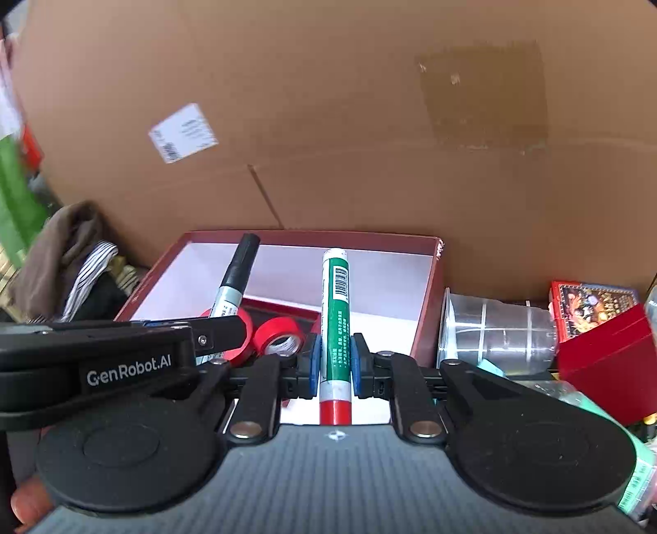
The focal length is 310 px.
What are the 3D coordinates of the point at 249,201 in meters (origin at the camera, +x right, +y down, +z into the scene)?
(-0.078, -0.059, 0.260)

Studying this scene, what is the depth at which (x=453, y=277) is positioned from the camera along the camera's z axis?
24.2cm

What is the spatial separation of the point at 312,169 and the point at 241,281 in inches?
3.69

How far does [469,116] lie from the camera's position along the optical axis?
0.474 ft

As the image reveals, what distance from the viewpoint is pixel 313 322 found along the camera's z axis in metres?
0.315

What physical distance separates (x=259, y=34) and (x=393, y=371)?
19.2 cm

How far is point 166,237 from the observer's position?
1.231ft

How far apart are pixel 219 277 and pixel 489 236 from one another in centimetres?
31.2

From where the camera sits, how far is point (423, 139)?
16.6 cm

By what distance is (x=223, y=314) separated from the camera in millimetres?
166

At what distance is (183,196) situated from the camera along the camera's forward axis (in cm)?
29.2

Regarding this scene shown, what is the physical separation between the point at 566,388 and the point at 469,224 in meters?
0.126

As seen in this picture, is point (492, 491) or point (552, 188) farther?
point (552, 188)

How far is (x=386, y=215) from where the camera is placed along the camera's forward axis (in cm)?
22.0

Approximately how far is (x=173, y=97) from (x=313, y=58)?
129 millimetres

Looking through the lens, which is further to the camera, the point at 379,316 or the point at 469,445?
the point at 379,316

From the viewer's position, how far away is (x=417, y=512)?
0.116 feet

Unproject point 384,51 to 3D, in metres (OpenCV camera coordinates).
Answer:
(0.025, -0.116, 0.134)

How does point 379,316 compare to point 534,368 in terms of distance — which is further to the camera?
point 379,316

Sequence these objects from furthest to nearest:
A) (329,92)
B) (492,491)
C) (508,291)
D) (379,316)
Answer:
(379,316)
(508,291)
(329,92)
(492,491)

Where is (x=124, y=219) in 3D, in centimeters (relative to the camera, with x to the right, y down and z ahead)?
(-33.4, -7.6, 39.2)

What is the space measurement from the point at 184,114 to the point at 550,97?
25.9 centimetres

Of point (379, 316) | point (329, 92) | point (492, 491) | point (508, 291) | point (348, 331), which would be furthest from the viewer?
point (379, 316)
